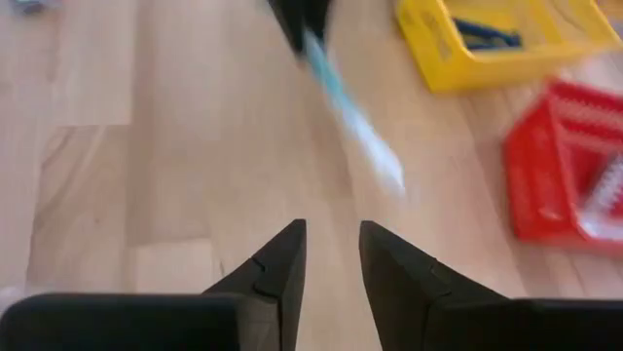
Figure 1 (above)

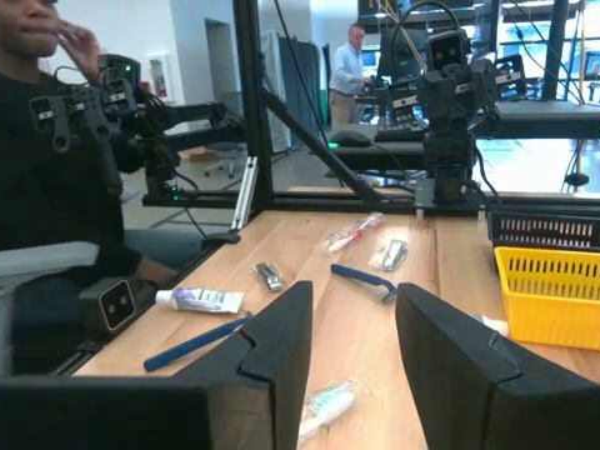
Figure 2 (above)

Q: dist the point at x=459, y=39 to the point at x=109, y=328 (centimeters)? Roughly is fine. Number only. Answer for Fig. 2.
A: 56
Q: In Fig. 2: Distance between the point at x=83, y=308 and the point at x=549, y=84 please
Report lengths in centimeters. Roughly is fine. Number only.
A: 153
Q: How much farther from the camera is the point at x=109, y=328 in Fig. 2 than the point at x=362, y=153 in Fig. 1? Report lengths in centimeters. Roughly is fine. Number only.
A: 20
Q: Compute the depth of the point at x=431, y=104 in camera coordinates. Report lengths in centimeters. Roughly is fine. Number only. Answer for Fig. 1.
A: 26
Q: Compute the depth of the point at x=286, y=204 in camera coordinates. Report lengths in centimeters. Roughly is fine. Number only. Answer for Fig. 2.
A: 82
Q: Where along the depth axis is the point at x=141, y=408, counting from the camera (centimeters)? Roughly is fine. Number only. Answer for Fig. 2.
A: 3
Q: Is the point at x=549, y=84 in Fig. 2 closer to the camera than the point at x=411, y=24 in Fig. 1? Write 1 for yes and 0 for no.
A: 0
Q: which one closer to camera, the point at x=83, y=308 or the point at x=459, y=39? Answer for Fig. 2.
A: point at x=83, y=308
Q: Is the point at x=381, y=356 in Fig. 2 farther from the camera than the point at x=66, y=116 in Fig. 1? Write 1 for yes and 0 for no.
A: 1
